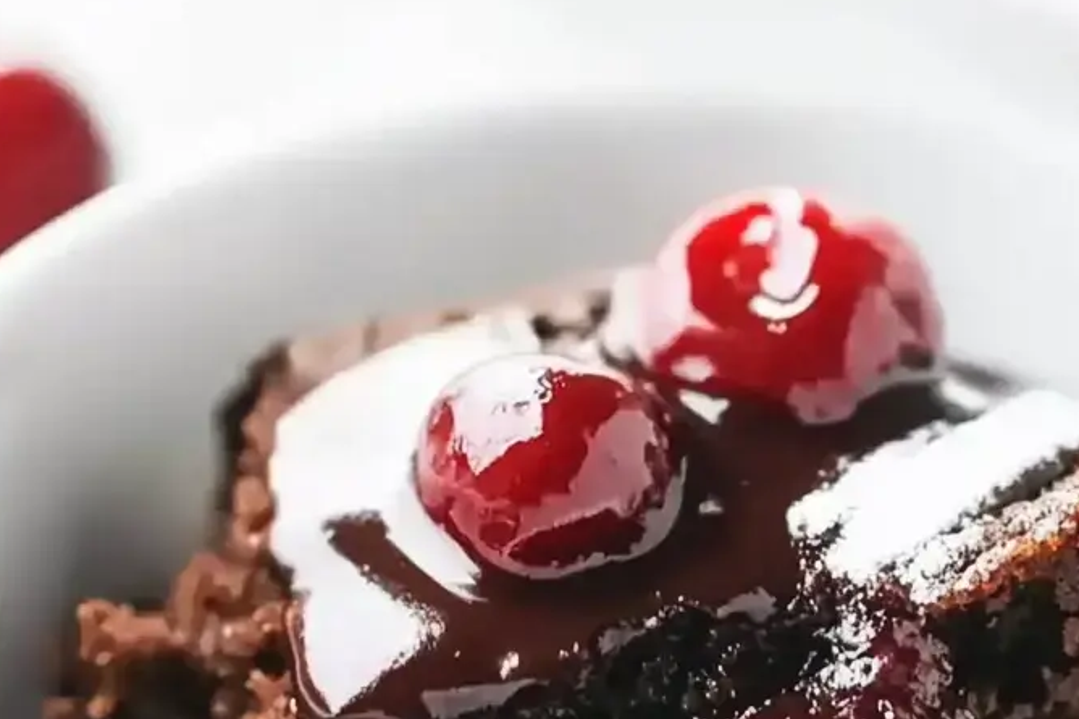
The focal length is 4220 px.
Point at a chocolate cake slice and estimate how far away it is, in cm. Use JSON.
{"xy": [729, 642], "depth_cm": 27.1}
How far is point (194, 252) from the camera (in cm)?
31.8
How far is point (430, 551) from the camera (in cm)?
27.6
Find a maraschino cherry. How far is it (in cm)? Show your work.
Position in the image: (779, 304)
Edges: (616, 301), (939, 309)
Apparent size = √((939 - 616)² + (309 - 301)²) = 323 px
True size ≈ 2.2 cm
Depth = focal length × true size / apparent size = 4220 × 2.2 / 323 = 28.7 cm
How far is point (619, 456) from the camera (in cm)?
27.4
